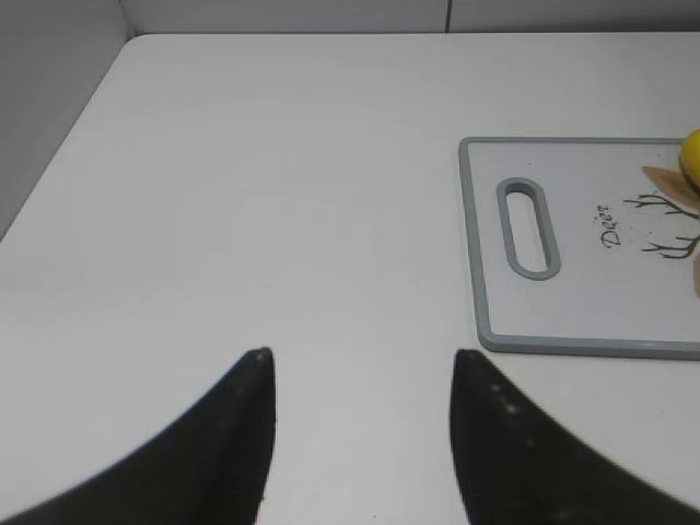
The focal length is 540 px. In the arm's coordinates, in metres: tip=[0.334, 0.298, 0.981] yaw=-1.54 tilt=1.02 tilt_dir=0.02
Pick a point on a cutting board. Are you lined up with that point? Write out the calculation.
Cutting board: pixel (481, 275)
Spot straight below the gripper: below the image
Offset right in the image ≈ 0.098 m
Offset up in the image ≈ 0.188 m
Image right, in the arm's axes = (cos(yaw), sin(yaw)) = (cos(-1.54), sin(-1.54)) = (0.031, -1.000)
Image up, in the arm's axes = (-sin(yaw), cos(yaw)) = (1.000, 0.031)
Move = offset right × image right + offset up × image up = 0.098 × (0.031, -1.000) + 0.188 × (1.000, 0.031) = (0.191, -0.092) m
Goal = tip + move = (0.334, 0.298) + (0.191, -0.092) = (0.525, 0.206) m
Distance to move = √(0.191² + (-0.092)²) = 0.212 m
Lined up (within 0.02 m)? 0.212 ≥ 0.02, so no
